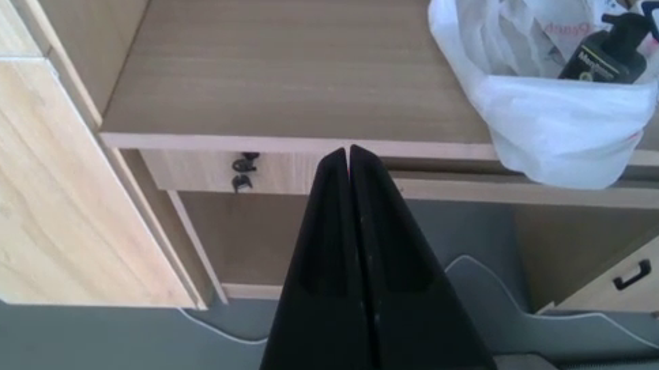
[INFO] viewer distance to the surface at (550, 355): 1.151 meters
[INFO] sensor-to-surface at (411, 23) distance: 0.683 meters
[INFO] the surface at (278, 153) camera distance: 0.565 meters
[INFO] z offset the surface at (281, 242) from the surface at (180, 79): 0.544 meters
